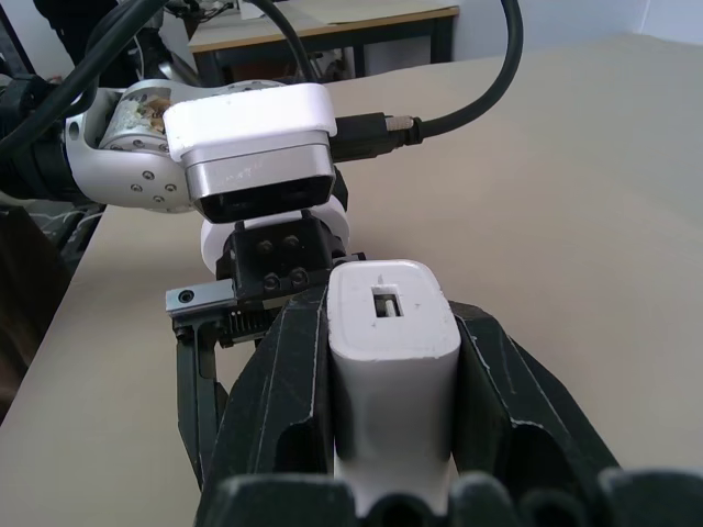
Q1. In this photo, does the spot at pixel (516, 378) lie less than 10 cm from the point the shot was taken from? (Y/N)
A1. Y.

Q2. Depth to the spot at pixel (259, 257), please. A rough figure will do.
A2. Roughly 16 cm.

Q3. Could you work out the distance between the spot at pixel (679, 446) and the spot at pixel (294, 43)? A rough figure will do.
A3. Roughly 23 cm.

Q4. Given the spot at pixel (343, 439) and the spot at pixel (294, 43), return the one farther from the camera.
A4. The spot at pixel (294, 43).

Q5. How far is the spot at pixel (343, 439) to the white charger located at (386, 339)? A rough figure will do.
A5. Roughly 2 cm.

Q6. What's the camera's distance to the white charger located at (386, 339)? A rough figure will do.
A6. Roughly 7 cm.

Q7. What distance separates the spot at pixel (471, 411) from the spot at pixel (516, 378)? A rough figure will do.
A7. Roughly 1 cm.

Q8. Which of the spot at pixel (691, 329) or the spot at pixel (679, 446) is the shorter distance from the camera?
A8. The spot at pixel (679, 446).

